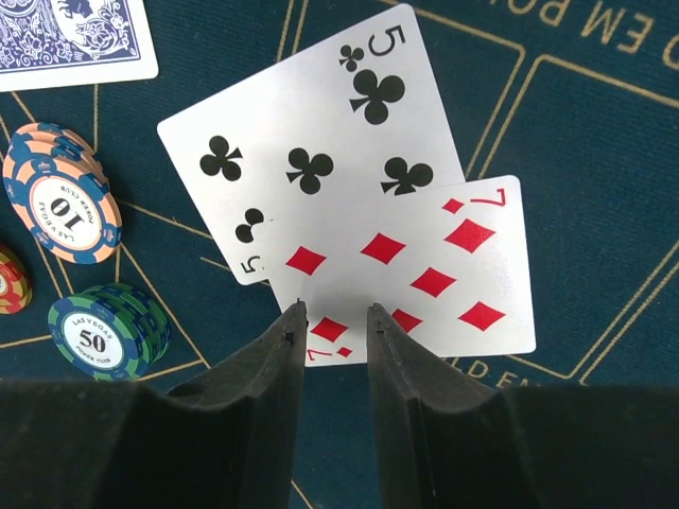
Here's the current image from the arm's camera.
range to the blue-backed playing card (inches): 5.2
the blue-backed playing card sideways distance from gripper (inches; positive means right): -3.5
